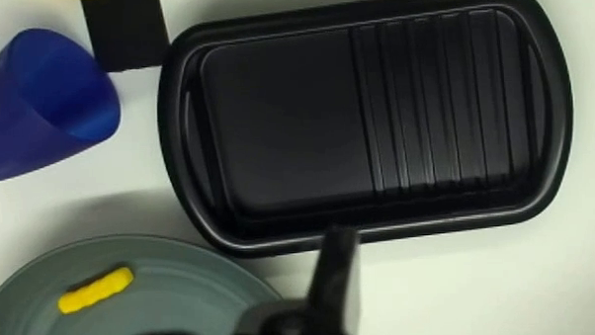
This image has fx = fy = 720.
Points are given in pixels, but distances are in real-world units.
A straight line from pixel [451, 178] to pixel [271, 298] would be 14.6 centimeters long.
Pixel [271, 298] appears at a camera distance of 49.9 centimeters.
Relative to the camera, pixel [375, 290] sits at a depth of 50.8 centimeters.
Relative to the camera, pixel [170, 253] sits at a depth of 51.3 centimeters.
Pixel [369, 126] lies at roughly 47.5 centimeters from the camera.
